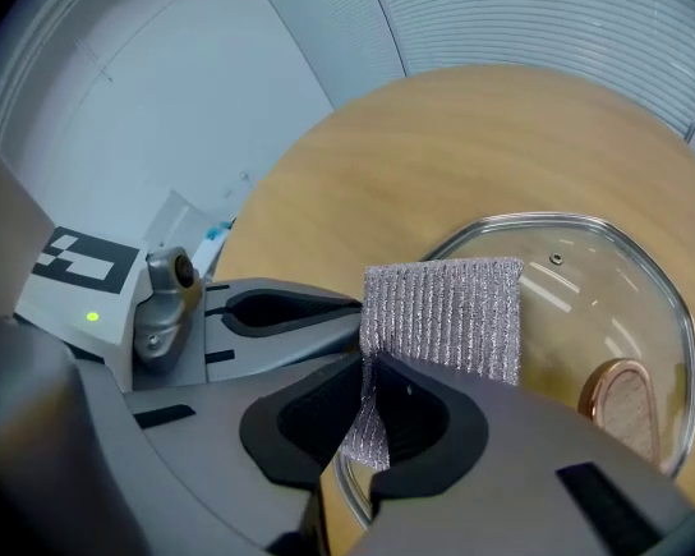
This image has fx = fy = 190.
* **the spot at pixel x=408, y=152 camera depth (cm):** 22.3
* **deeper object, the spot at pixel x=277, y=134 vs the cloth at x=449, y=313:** spot at pixel x=277, y=134
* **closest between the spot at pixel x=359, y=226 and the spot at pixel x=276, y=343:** spot at pixel x=276, y=343
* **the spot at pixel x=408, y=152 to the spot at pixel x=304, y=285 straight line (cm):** 22.4
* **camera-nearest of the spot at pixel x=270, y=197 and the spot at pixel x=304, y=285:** spot at pixel x=304, y=285
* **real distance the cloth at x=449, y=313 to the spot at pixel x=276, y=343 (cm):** 9.4
